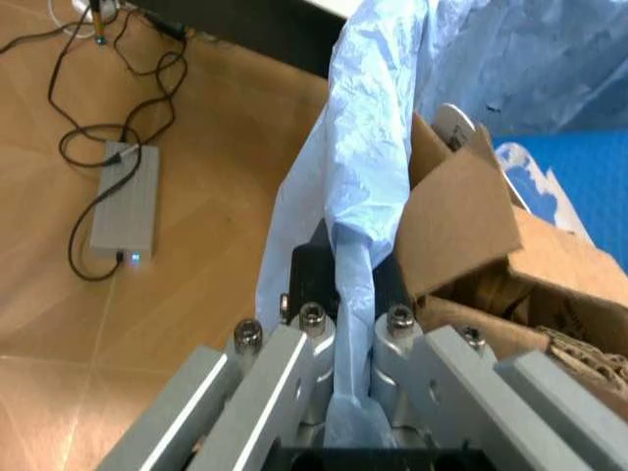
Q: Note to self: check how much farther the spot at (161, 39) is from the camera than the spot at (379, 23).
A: Just about 1000 millimeters.
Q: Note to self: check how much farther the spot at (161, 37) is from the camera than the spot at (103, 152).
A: Just about 226 millimeters.
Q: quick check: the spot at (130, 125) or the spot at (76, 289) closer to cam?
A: I'd say the spot at (76, 289).
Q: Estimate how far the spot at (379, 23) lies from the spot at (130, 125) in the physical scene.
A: About 1032 millimeters apart.
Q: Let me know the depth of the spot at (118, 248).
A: The camera is 782 millimeters from the spot at (118, 248).
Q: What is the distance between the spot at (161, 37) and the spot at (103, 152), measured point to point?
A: Roughly 421 millimeters in a straight line.
